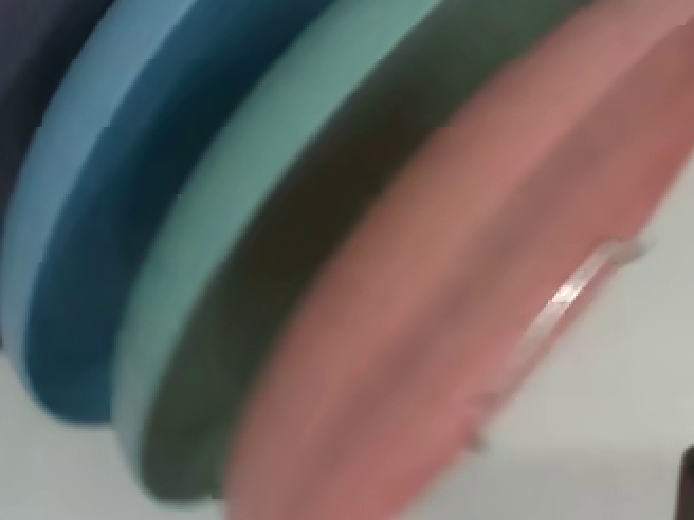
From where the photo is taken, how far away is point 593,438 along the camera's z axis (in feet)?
1.462

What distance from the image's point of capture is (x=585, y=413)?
447 mm

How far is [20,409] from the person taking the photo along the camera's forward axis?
48.3 centimetres

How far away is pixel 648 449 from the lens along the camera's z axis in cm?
44.2

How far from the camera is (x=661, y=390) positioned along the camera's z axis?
444mm

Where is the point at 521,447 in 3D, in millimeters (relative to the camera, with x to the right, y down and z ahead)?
(61, 65, 450)

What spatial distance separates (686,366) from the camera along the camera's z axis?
44.3 centimetres

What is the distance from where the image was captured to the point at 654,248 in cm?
45.0

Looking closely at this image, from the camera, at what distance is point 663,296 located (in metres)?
0.447

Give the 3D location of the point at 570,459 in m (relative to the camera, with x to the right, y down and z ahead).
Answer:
(0.077, 0.069, 0.446)
